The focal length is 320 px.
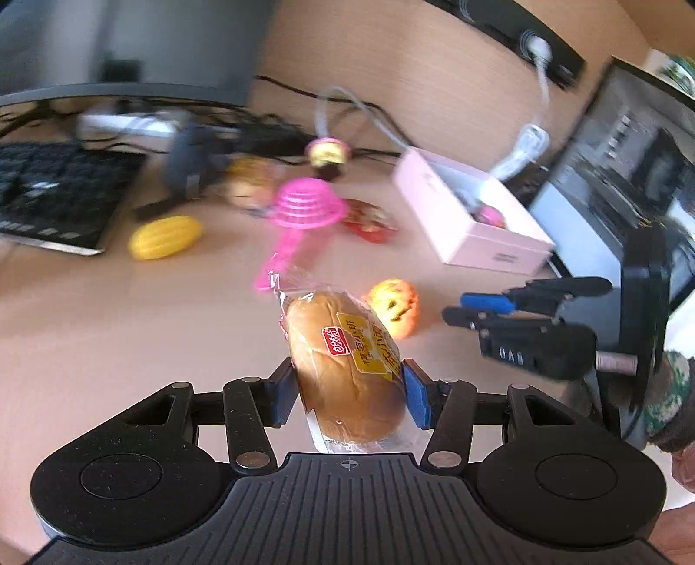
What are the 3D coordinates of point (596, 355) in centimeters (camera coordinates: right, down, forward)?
(16.5, 4.7, 16.4)

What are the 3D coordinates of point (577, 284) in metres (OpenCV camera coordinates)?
(0.203, -0.001, 0.234)

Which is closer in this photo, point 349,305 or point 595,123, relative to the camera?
point 349,305

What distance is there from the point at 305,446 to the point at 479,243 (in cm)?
30.9

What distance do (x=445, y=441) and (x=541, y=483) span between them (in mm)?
25

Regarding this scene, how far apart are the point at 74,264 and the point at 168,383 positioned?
5.79 inches

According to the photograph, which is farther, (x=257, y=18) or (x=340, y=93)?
(x=340, y=93)

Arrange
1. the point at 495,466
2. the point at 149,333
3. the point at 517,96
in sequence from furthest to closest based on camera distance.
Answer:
the point at 517,96
the point at 149,333
the point at 495,466

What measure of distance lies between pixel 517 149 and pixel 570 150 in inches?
4.41

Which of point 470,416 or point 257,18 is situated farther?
point 257,18

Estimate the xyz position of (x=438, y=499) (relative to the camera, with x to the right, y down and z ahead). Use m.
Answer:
(0.017, 0.039, 0.048)

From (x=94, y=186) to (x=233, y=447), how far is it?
0.975ft

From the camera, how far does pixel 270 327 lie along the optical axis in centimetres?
24.5

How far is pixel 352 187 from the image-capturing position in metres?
0.442

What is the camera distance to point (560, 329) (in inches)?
7.54

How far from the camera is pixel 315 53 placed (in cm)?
37.9

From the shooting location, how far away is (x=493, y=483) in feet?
0.166

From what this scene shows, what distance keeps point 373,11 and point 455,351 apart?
46.3 centimetres

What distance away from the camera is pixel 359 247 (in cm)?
35.0

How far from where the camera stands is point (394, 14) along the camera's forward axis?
343 mm

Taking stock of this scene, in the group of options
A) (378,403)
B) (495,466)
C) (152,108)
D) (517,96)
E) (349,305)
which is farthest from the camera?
(517,96)

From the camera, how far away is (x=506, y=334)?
8.25 inches

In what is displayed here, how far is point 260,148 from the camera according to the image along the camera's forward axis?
39.0 cm
